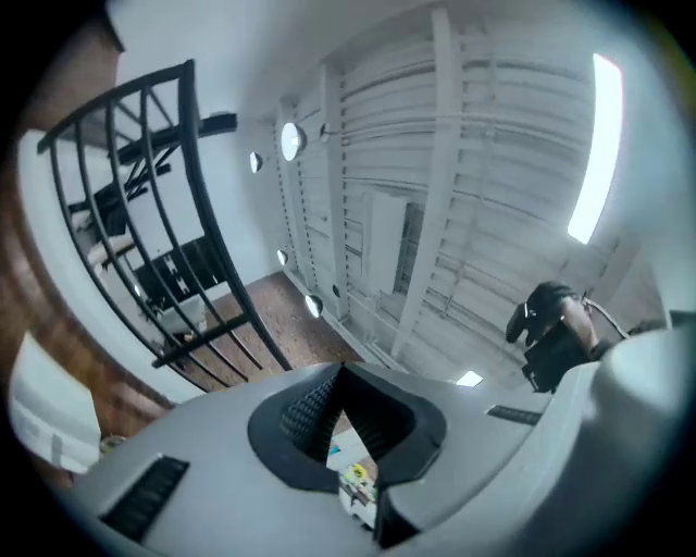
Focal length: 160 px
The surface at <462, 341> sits 6.9 ft from the camera.
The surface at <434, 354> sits 8.7 ft from the camera.
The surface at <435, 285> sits 7.1 ft from the camera.
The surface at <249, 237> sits 17.4 ft from the camera.
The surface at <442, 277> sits 6.7 ft from the camera.
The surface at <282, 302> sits 19.1 ft from the camera.
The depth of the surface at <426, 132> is 4.4 ft.
